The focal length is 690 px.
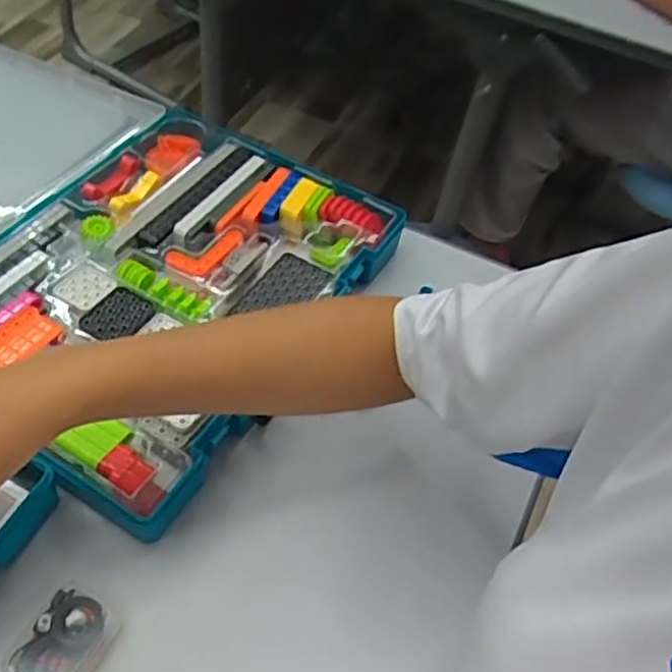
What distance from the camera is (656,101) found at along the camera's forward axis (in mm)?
1216

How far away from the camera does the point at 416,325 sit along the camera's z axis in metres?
0.403

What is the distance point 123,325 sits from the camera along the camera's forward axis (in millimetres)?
505

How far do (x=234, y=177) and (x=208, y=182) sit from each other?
0.080 ft

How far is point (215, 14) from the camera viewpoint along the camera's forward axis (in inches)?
48.73

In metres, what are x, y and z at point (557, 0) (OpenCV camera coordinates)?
(0.290, -0.441, 0.991)

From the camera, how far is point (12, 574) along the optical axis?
410mm

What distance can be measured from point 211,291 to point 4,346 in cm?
15.9

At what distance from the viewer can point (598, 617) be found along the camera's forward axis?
24.2cm

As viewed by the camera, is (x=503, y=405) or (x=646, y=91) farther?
(x=646, y=91)

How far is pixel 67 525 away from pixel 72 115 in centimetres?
46.0

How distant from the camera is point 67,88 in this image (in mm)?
713

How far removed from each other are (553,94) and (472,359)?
39.65 inches

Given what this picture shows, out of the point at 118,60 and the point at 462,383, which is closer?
the point at 462,383

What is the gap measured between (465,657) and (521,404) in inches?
4.77

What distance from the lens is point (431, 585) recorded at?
0.445 metres

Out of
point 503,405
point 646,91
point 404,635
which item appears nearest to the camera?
point 503,405

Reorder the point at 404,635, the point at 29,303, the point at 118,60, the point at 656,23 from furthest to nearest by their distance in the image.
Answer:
the point at 118,60 → the point at 656,23 → the point at 29,303 → the point at 404,635

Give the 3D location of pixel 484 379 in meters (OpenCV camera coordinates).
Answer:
(0.074, 0.023, 0.357)

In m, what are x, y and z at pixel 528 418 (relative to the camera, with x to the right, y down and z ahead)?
(0.093, 0.041, 0.343)

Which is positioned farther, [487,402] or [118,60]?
[118,60]

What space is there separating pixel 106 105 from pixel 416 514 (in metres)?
0.510

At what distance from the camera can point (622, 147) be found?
124.0cm
